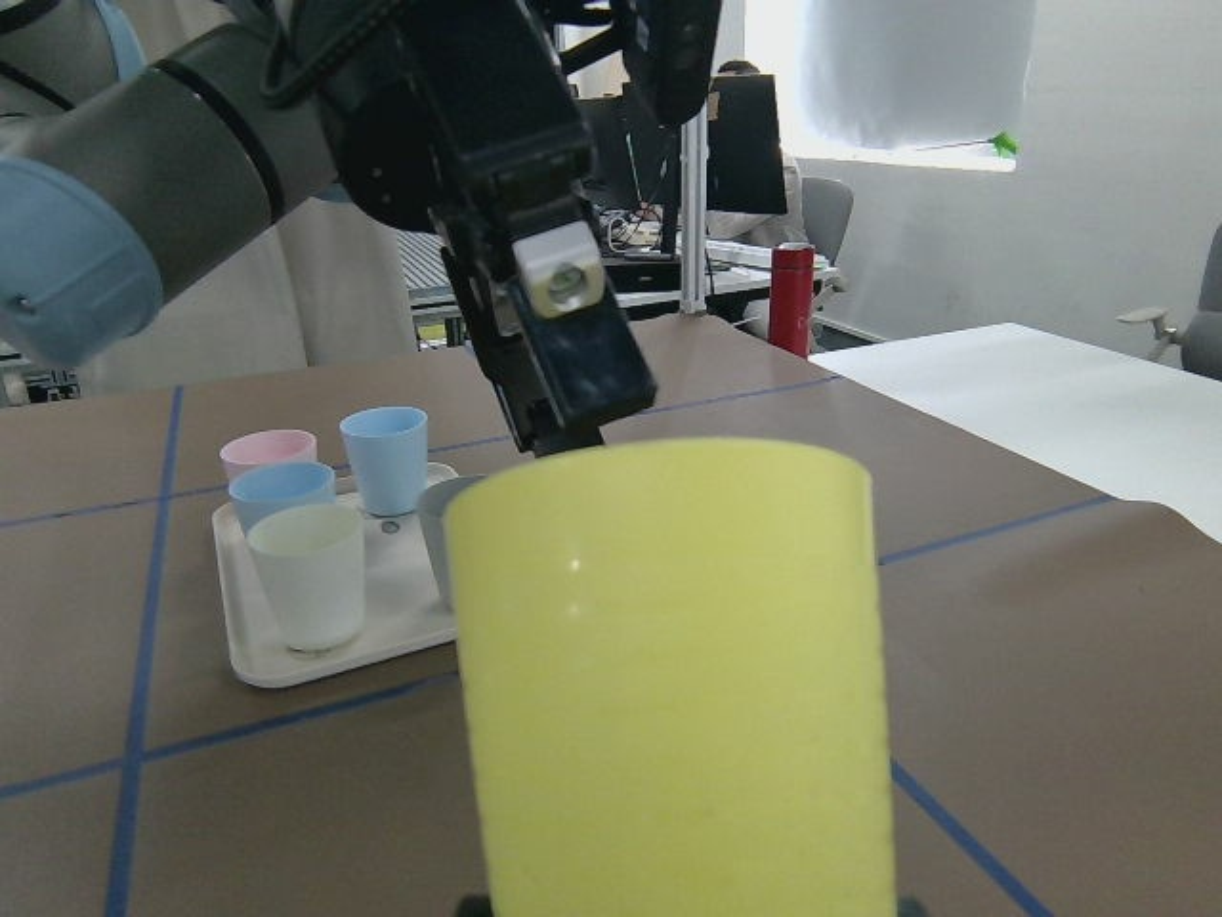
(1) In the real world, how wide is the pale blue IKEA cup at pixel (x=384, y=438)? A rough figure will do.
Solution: about 7 cm
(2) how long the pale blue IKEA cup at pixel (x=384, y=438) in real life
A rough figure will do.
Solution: about 10 cm
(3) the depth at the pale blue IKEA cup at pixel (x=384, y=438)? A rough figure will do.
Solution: about 77 cm
